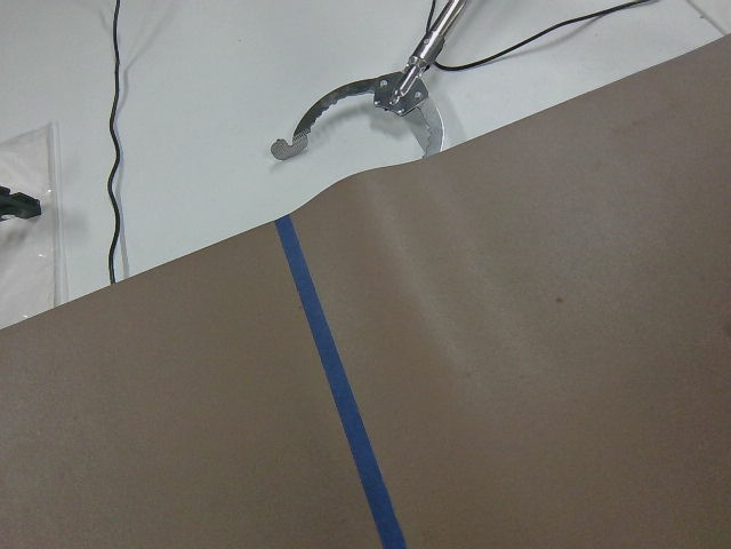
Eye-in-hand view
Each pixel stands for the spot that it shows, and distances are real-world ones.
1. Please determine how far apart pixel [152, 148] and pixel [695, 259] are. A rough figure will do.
~47 cm
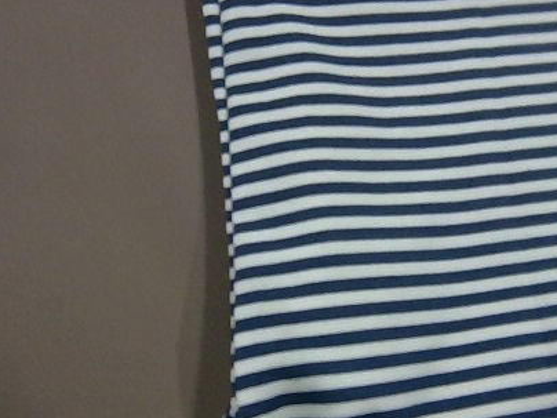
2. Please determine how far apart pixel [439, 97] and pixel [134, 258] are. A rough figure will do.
~11 cm
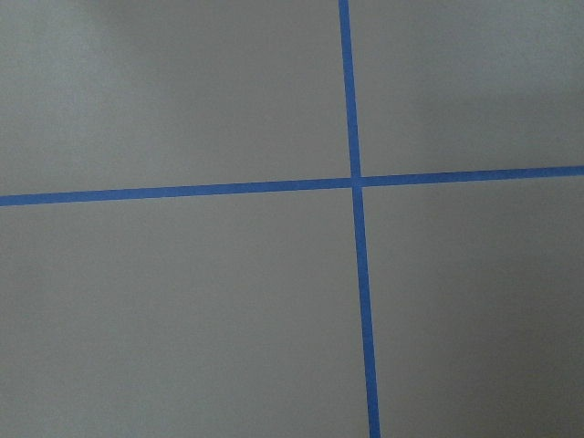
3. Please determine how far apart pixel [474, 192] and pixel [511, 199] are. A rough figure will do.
~4 cm
